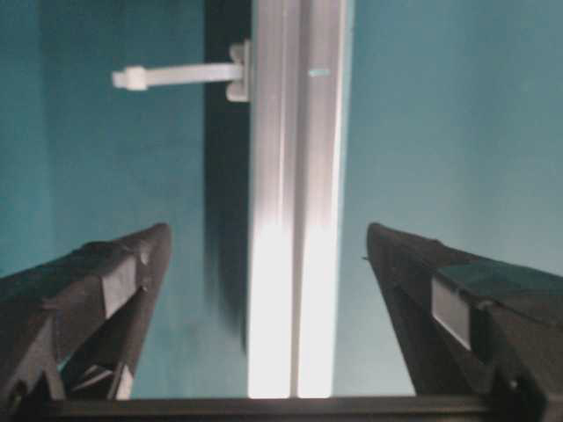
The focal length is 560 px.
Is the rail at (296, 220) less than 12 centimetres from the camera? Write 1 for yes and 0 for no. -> 0
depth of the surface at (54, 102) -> About 22.4 centimetres.
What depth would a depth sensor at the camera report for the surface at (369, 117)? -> About 22.3 centimetres.
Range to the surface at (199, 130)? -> About 22.8 centimetres.
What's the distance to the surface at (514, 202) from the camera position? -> About 22.9 centimetres.
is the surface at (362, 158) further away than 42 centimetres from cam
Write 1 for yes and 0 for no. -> 0
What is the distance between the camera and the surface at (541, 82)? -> About 22.0 centimetres.
